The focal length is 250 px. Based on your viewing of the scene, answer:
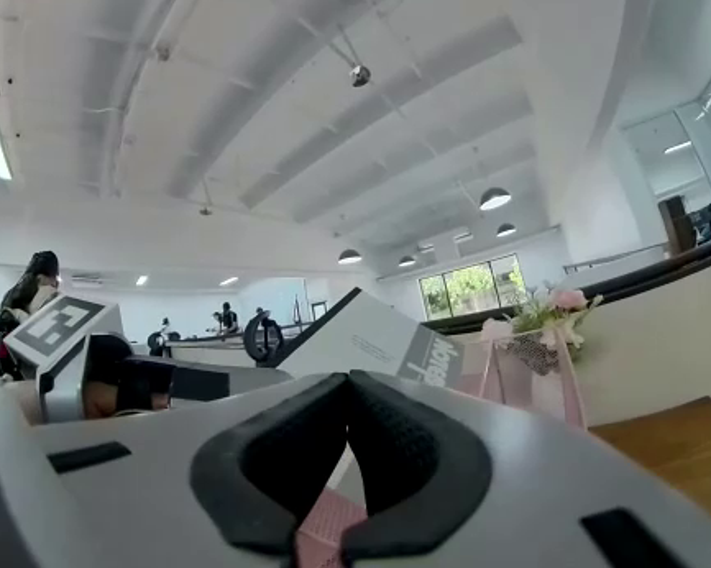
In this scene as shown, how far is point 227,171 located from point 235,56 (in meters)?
2.201

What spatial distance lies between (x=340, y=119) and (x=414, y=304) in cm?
444.5

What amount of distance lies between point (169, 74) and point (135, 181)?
2169 mm

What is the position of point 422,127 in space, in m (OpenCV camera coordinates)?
(1.085, -2.451, 3.370)

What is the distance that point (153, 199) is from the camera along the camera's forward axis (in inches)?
136.90

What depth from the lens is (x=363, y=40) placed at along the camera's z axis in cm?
186.1

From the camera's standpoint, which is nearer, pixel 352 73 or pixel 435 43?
pixel 352 73

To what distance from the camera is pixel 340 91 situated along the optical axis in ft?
8.443

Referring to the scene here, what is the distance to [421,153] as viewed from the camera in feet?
13.301

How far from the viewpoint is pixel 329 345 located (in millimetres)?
206

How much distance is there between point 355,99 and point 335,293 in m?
4.028

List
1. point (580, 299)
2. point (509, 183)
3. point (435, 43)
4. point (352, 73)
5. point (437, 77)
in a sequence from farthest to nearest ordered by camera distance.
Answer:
point (509, 183) > point (437, 77) > point (435, 43) > point (352, 73) > point (580, 299)

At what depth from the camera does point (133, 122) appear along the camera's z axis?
1852 mm

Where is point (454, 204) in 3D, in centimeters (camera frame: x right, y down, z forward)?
(243.3, -190.8, 563.4)

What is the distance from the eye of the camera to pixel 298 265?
5.485 meters

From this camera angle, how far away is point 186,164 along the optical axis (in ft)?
10.147

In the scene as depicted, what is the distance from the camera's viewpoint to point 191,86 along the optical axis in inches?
73.80

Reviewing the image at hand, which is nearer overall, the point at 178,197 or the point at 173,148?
the point at 173,148

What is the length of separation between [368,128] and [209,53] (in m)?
2.372

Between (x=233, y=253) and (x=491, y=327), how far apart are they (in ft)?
16.832

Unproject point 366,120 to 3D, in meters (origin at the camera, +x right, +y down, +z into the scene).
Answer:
(0.173, -2.323, 3.075)

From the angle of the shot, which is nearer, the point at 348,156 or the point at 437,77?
the point at 437,77

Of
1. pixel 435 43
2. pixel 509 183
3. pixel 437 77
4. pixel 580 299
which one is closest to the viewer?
pixel 580 299
